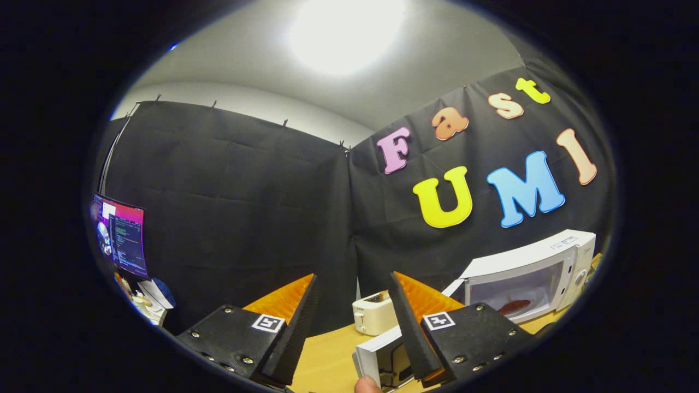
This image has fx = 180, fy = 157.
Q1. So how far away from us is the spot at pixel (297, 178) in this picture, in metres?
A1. Close to 1.019 metres.

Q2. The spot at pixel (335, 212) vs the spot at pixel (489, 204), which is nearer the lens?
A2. Pretty sure it's the spot at pixel (489, 204).

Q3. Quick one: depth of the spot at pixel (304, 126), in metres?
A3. Maybe 1.697 metres.

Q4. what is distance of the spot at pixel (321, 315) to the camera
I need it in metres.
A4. Depth: 0.768 metres.

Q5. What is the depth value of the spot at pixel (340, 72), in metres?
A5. It's roughly 1.496 metres from the lens.

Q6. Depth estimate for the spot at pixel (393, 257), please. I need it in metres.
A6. About 0.909 metres from the camera.

